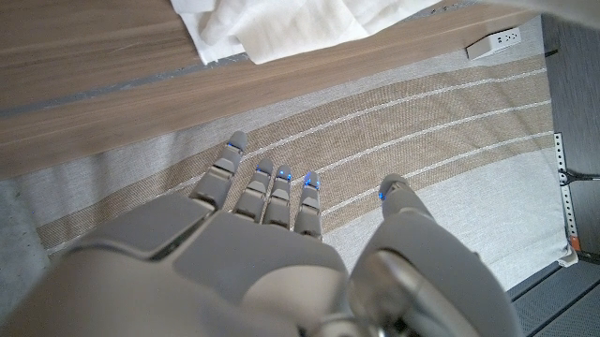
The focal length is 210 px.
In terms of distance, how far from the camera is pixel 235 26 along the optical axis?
195 millimetres

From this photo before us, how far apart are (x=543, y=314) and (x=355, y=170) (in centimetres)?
186.9

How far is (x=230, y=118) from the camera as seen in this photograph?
20.99 inches

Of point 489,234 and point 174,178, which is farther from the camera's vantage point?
point 489,234

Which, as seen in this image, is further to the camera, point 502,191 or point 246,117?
point 502,191

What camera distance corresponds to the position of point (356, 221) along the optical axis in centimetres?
61.8

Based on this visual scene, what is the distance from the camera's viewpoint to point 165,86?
0.963ft

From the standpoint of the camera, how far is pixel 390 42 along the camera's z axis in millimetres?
429

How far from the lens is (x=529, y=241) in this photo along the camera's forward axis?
30.75 inches

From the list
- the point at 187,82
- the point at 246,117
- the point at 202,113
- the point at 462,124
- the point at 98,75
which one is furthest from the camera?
the point at 462,124

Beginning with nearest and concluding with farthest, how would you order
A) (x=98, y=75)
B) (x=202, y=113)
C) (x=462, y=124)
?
(x=98, y=75) → (x=202, y=113) → (x=462, y=124)

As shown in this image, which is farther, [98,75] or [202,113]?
[202,113]

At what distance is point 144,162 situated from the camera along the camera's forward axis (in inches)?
19.36

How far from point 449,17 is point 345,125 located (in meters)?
0.30

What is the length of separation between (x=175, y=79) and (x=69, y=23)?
12.4 cm

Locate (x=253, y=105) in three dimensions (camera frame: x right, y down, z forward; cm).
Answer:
(-12.4, -16.1, 51.3)

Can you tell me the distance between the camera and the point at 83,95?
0.25 meters

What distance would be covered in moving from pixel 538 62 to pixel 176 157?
4.057 feet

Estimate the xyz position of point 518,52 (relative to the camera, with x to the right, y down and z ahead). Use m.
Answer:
(0.768, -0.407, 0.744)

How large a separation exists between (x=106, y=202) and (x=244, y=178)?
1.007 ft

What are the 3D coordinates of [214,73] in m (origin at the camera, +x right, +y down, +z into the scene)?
(-0.133, -0.140, 0.308)

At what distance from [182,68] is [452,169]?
0.79 metres

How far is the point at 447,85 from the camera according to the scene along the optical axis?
2.262 ft
